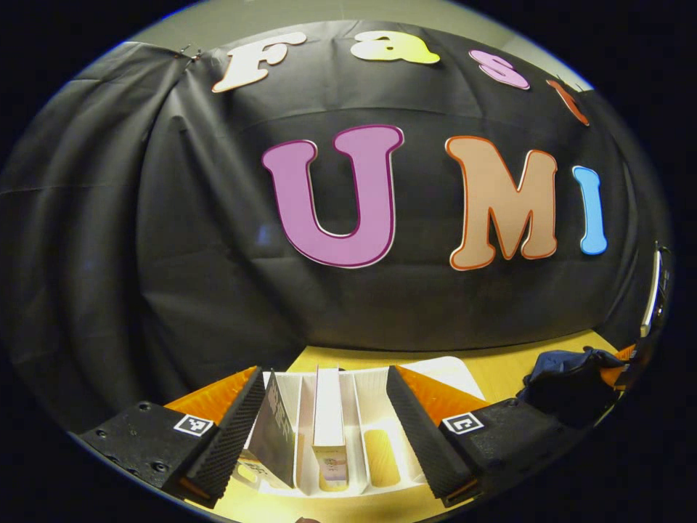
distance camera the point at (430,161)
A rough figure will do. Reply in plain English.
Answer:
About 15 inches.
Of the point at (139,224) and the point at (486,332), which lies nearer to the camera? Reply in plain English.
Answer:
The point at (139,224).
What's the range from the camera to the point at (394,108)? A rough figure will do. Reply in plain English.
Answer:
Depth: 15 inches.
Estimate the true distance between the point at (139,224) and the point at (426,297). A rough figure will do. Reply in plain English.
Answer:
Around 27 inches.
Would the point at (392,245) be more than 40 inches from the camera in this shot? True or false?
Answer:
False
